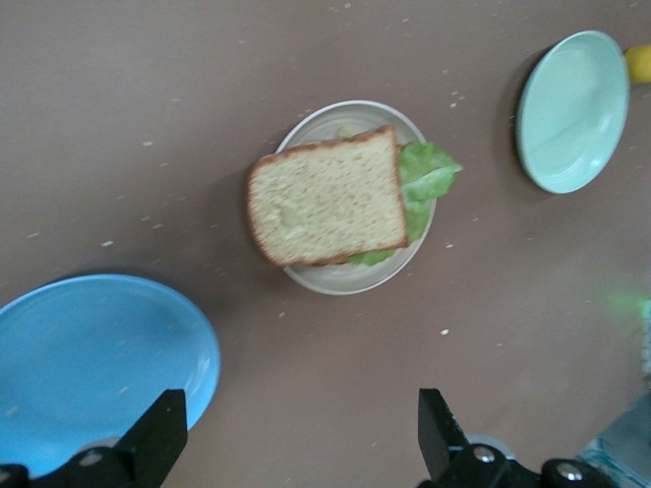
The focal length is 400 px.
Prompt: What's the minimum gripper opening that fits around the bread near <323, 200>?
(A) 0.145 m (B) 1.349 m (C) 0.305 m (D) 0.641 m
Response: A

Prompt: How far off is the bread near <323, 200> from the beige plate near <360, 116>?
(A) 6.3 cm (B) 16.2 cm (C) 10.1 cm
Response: C

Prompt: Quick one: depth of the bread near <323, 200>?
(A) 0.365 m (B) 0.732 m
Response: A

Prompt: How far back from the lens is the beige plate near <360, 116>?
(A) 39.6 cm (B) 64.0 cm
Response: A

